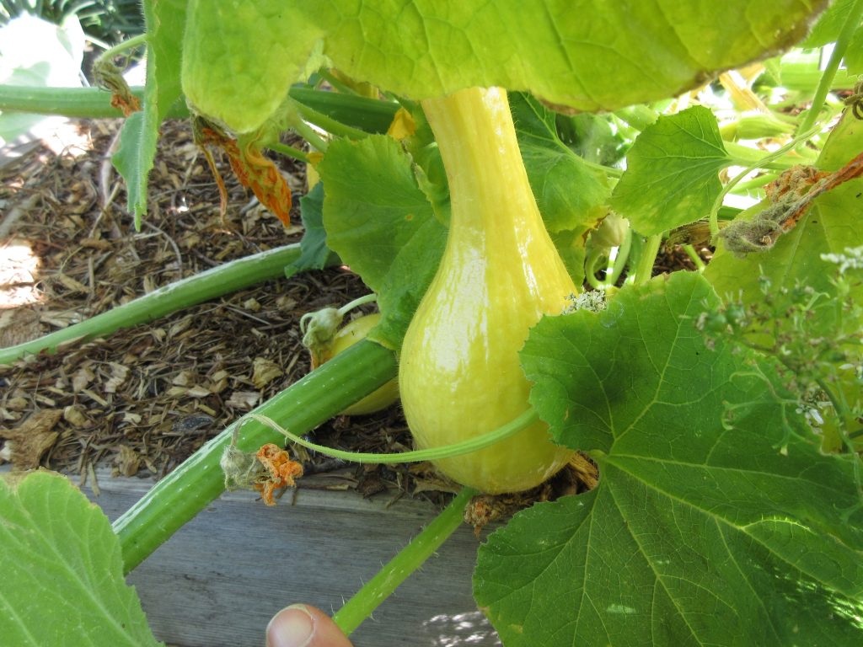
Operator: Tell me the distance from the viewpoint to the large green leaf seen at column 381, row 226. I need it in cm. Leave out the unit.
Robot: 59.3
